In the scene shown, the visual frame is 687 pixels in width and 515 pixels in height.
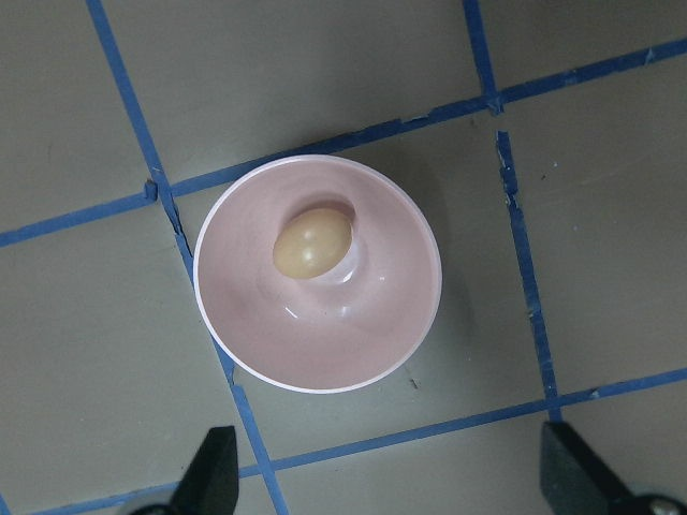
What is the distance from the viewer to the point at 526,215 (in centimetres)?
35.3

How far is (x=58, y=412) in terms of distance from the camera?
0.404 m

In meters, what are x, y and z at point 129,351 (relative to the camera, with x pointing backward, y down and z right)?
(-0.388, 0.074, -0.171)

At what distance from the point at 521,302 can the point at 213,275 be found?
223 mm

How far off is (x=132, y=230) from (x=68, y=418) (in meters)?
0.174

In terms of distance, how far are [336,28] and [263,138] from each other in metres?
0.087

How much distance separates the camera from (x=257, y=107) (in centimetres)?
33.8

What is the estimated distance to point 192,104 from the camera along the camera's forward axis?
13.32 inches

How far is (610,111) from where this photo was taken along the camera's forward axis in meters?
0.333

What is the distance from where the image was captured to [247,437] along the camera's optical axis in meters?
0.407

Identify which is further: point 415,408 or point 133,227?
point 415,408

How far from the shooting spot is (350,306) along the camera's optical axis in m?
0.363

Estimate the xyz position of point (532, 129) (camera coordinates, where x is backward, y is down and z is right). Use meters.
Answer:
(-0.338, -0.087, 0.126)

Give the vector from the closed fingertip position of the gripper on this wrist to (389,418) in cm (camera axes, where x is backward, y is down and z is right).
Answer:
(-23.9, 7.2, 2.1)

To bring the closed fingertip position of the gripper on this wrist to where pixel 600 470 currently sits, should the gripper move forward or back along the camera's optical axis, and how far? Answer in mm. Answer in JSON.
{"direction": "back", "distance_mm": 44}

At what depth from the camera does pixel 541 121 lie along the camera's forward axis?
336 mm

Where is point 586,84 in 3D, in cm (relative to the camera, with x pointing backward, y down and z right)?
(-32.9, -11.5, 15.8)

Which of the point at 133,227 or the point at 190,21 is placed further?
the point at 133,227

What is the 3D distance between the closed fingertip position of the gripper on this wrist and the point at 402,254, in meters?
0.188

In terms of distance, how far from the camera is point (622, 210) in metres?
0.351

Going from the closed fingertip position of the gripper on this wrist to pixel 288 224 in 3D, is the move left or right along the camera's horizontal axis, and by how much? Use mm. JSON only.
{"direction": "left", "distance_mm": 52}

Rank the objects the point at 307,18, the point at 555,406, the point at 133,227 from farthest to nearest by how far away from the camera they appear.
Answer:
1. the point at 555,406
2. the point at 133,227
3. the point at 307,18

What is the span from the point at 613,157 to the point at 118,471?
0.459 meters

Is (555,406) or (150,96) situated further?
(555,406)

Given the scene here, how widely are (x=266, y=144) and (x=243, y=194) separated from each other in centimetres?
6.0

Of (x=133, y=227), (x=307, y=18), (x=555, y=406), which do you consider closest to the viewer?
(x=307, y=18)

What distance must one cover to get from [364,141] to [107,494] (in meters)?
0.367
